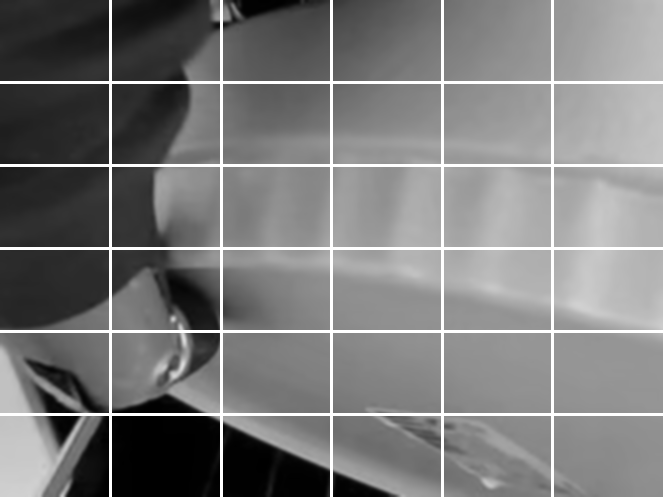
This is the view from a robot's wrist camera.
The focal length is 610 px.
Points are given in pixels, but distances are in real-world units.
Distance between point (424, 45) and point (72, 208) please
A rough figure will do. approximately 53 millimeters
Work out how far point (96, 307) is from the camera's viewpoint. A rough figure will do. approximately 81 millimeters
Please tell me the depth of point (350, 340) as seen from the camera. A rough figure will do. approximately 115 millimeters
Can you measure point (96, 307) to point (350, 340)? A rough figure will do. approximately 49 millimeters
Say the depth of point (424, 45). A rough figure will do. approximately 88 millimeters
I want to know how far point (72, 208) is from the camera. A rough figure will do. approximately 65 millimeters
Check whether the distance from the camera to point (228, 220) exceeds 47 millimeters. yes
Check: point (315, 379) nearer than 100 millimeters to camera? no
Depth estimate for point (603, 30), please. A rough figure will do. approximately 80 millimeters
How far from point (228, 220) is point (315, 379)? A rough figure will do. approximately 63 millimeters
